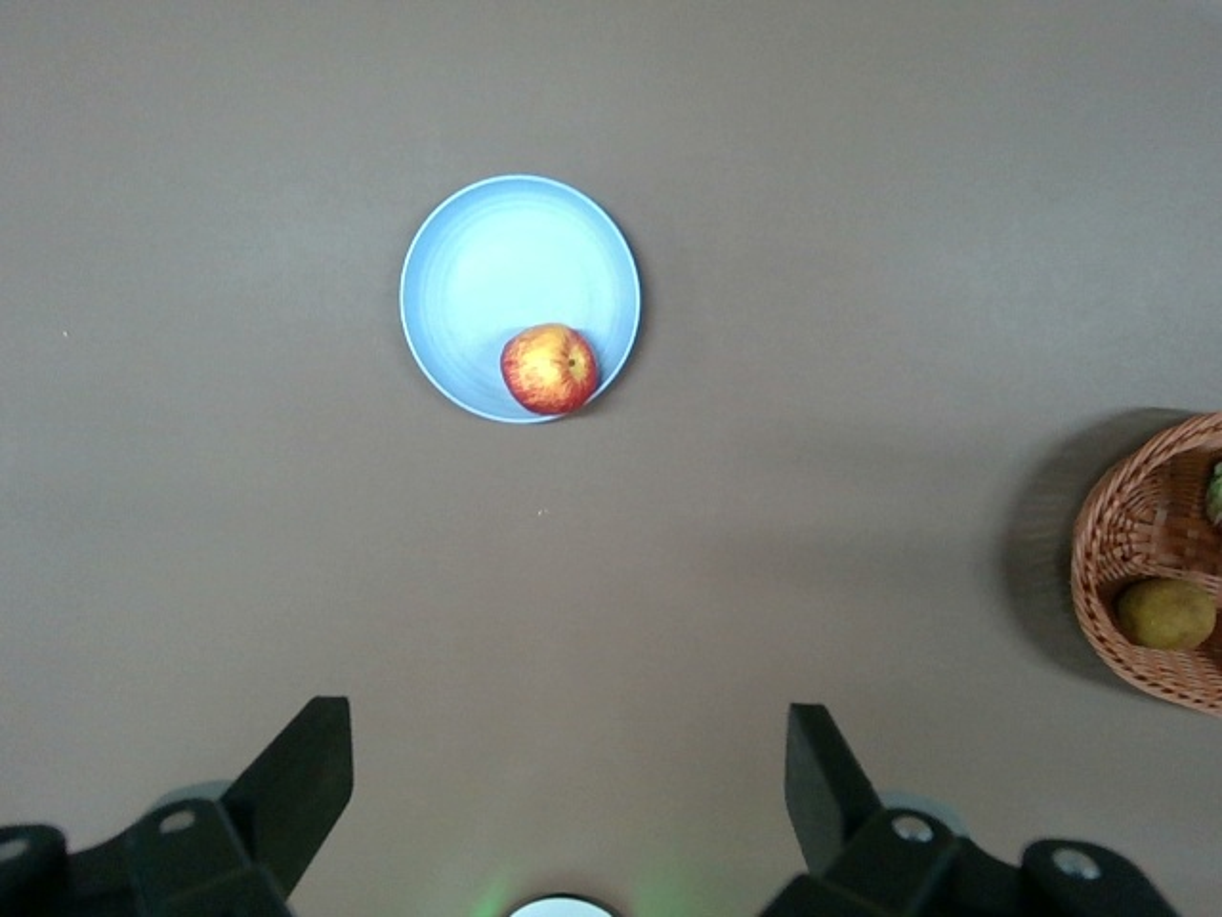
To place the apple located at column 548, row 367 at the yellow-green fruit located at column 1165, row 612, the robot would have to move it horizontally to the right in the image.
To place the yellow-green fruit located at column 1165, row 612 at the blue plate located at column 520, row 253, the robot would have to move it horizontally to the left in the image.
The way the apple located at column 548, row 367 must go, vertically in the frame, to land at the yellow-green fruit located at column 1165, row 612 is down.
